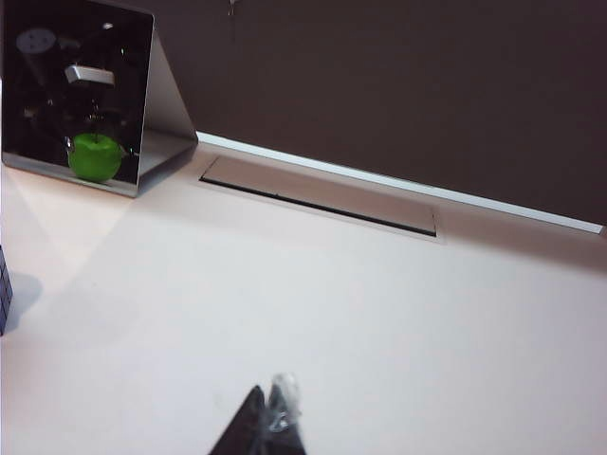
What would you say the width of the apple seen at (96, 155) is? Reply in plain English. From the image, the width of the apple seen at (96, 155) is estimated at 6.6 cm.
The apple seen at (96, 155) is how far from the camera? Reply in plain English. Along the camera's viewing axis, the apple seen at (96, 155) is 57.1 cm out.
